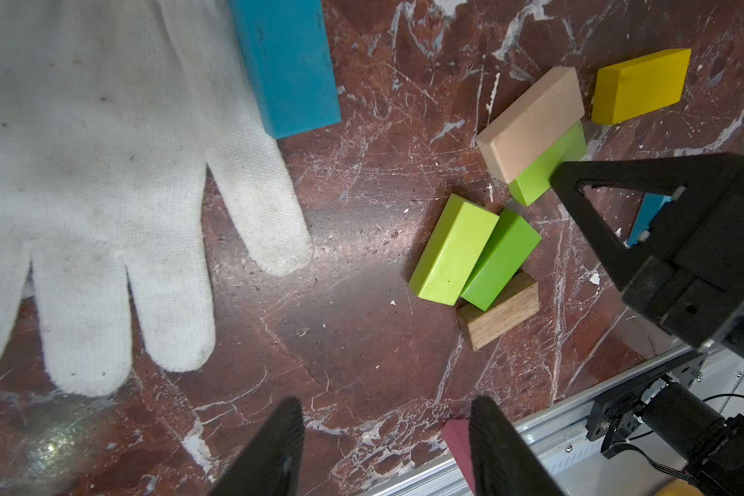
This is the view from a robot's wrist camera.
[request] How far up or down in the gripper frame must the TCP shift to be aligned with the small yellow block at pixel (x=639, y=85)? Answer in centimetres. Number only. Positive means down.
[reply] -7.1
[request] Please state the horizontal and vertical adjustment that aligns the gripper's axis with the white knitted glove. Answer in centimetres. Number only. Use signs: + is right and down.
[reply] (-10.2, -7.9)
[request] I need to center on the small yellow block at pixel (x=639, y=85). Shift left or right?
[reply] right
[request] Tell me whether the jaws would still fall short of the small yellow block at pixel (x=639, y=85) once pushed 6cm along their axis. Yes or no?
[reply] Yes.
